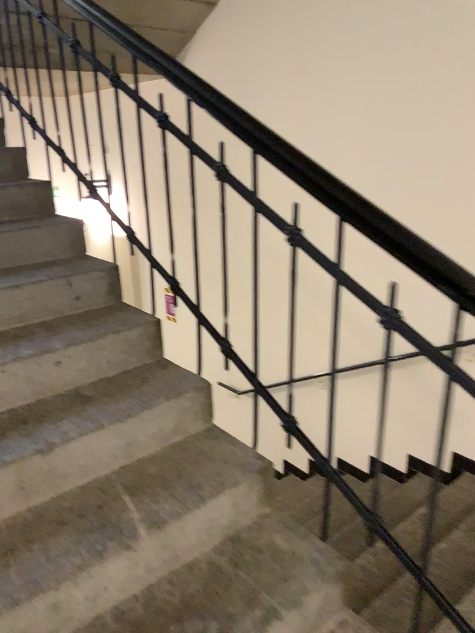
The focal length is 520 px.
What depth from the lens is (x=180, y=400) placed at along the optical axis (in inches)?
66.3

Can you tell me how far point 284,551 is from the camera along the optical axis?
4.61ft

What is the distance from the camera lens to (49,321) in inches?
76.0

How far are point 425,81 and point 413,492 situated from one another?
2452mm

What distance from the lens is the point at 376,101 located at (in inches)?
124

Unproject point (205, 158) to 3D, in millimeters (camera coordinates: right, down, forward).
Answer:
(-85, -413, 1424)

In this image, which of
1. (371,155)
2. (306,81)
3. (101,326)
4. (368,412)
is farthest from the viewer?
(368,412)

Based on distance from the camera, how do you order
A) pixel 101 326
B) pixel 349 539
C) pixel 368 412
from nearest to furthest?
pixel 101 326
pixel 349 539
pixel 368 412

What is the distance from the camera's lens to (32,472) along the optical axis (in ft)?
4.63

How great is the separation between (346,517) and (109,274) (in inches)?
78.6

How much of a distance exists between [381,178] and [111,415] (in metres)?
2.40

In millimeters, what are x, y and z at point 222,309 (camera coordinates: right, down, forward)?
(-44, -1, 1684)

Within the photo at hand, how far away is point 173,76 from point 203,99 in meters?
0.16

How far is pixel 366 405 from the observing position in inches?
148

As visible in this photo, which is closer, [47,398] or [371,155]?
[47,398]

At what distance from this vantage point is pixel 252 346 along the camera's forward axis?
1.67m

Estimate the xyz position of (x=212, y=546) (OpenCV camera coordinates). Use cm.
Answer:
(-6, 65, 143)

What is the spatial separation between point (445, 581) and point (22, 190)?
257 cm

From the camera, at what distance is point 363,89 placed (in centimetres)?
319

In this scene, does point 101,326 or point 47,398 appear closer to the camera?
point 47,398

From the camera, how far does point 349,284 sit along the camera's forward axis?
1.25 m

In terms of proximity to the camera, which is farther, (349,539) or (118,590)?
(349,539)

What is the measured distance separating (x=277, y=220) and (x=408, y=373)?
2341 millimetres
